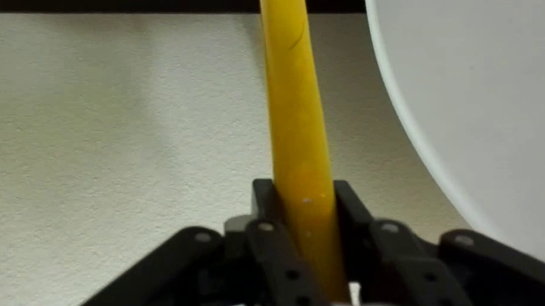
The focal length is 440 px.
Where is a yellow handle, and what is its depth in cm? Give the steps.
Position in the image: (296, 119)
Endpoints: (269, 126), (323, 118)
Size in pixels = √((323 - 269)² + (126 - 118)²) = 55 px
Actual size ≈ 2.0 cm
Depth = focal length × actual size / size in pixels = 440 × 2.0 / 55 = 16.0 cm
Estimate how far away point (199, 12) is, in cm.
88.4
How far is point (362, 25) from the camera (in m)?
0.903
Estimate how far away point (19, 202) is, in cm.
64.8
